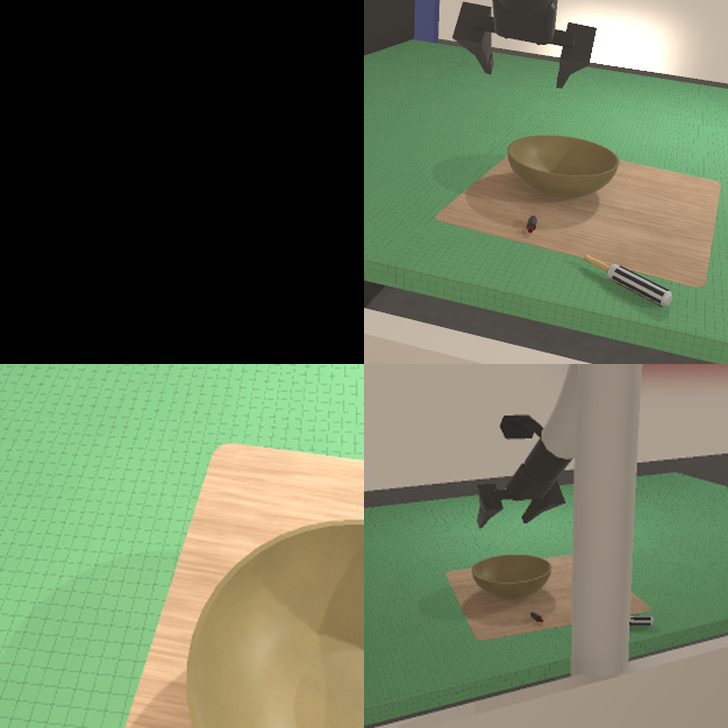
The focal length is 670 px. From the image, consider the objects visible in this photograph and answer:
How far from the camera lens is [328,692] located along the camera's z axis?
1.082ft

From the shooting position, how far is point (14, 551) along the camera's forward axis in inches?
15.87

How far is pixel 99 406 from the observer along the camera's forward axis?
1.525ft

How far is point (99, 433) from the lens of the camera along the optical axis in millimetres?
450
